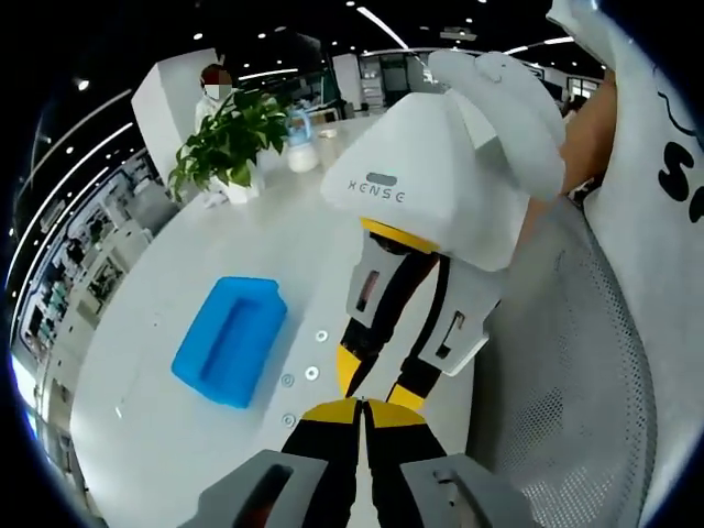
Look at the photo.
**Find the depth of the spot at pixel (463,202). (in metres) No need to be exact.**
About 0.05 m.

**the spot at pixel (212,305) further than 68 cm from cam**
No.

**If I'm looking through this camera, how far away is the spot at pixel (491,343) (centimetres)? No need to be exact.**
24 cm or so.

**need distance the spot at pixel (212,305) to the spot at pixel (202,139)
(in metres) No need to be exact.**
About 0.46 m.

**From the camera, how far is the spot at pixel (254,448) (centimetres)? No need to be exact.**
Close to 20 cm.

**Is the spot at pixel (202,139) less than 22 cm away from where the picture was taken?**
No.

